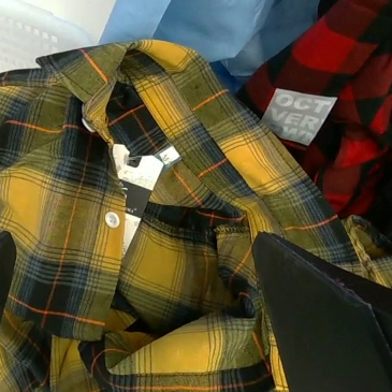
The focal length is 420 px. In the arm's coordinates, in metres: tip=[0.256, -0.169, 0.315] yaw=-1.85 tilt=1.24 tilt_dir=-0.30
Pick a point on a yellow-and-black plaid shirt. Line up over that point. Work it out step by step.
Yellow-and-black plaid shirt: pixel (55, 200)
Spot straight below the gripper: (119, 308)
Error right in the image ≈ -0.050 m
Error up in the image ≈ 0.066 m
Image right, in the arm's axes = (cos(yaw), sin(yaw)) = (cos(-1.85), sin(-1.85)) = (-0.276, -0.961)
Image up, in the arm's axes = (-sin(yaw), cos(yaw)) = (0.961, -0.276)
Move = error right · image right + error up · image up = -0.050 · (-0.276, -0.961) + 0.066 · (0.961, -0.276) = (0.077, 0.030) m
Target = tip + move = (0.256, -0.169) + (0.077, 0.030) = (0.333, -0.139) m
Distance to move = √(0.077² + 0.030²) = 0.083 m
Lined up already (within 0.02 m)? 0.083 ≥ 0.02, so no
